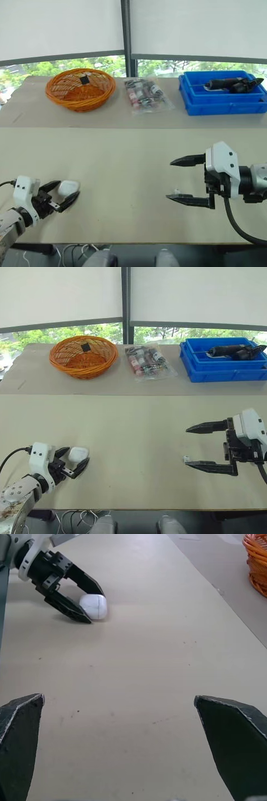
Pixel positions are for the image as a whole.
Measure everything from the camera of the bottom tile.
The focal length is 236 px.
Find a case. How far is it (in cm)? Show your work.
Pixel: (93, 606)
Edges: (81, 607), (107, 607)
Apparent span = 107 - 81 = 26 px
Actual span ~ 3.9 cm
Distance from the camera = focal length * actual span / apparent span = 236 * 3.9 / 26 = 35.4 cm
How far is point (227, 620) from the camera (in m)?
0.37
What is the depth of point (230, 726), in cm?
7.9
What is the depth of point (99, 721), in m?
0.25
